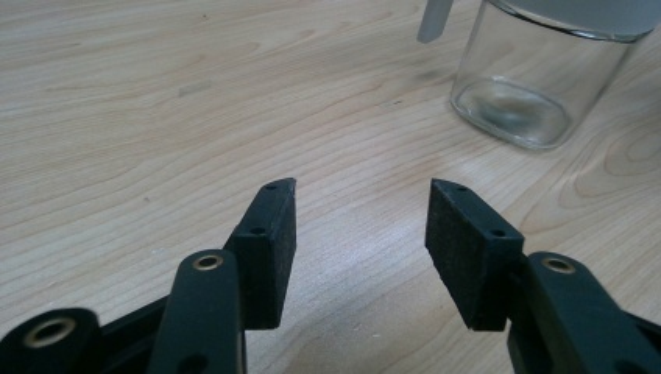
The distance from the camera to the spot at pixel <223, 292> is 61 millimeters.
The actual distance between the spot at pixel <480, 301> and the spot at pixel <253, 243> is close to 53 millimeters.
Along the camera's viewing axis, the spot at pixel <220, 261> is 69 millimeters out.
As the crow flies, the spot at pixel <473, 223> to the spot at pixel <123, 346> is 76 millimeters.
